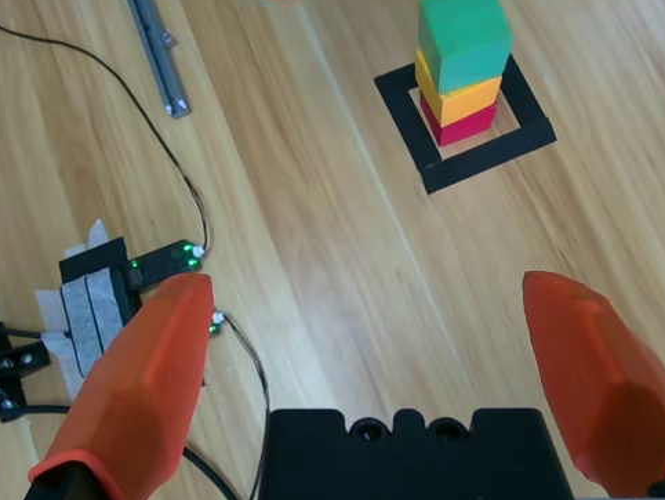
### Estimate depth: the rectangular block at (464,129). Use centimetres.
about 38.1 centimetres

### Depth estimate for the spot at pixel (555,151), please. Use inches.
about 15.3 inches

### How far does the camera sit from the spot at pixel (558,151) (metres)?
about 0.389 metres

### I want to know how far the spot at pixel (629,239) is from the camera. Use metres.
about 0.370 metres

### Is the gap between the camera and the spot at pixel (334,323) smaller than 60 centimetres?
yes

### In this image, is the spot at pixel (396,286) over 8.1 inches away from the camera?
yes

